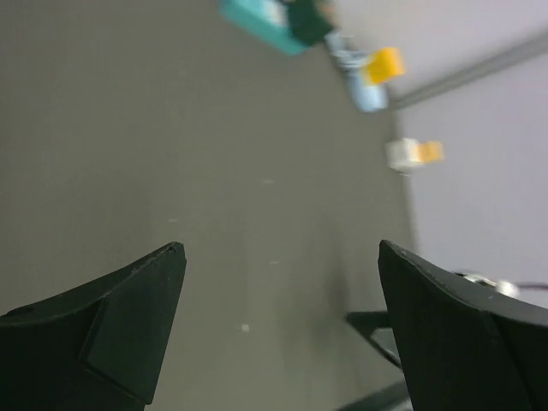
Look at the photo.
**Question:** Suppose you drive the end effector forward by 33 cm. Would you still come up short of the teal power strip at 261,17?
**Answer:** Yes.

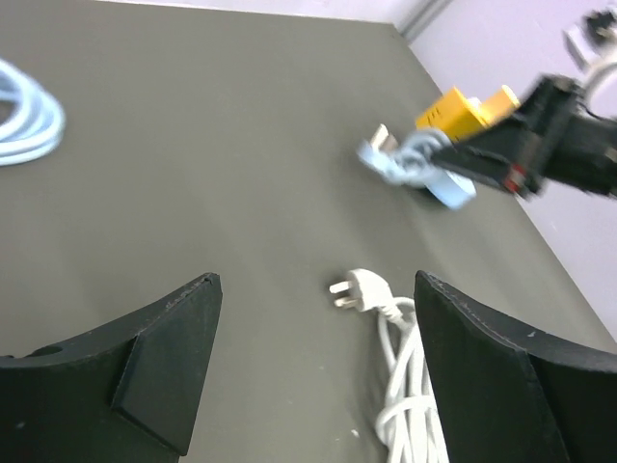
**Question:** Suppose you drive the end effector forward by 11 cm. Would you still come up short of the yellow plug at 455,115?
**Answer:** Yes.

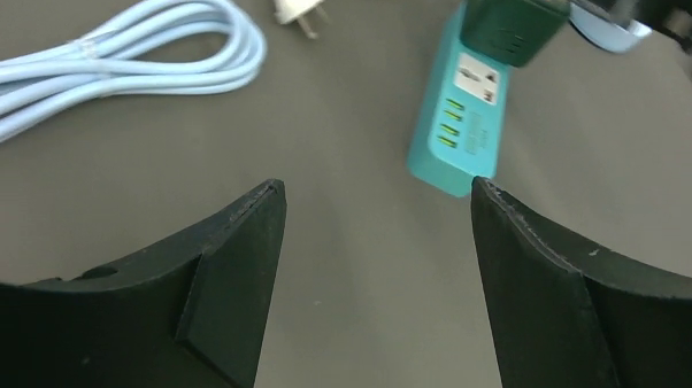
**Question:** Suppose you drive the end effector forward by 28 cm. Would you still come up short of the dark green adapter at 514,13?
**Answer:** No.

